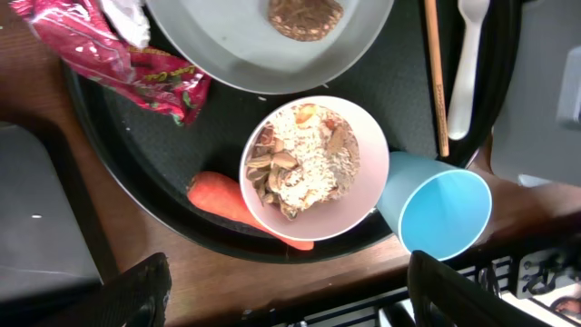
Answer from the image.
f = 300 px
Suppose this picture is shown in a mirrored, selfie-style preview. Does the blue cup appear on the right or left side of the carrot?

Left

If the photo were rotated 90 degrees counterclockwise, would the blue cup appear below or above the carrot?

Above

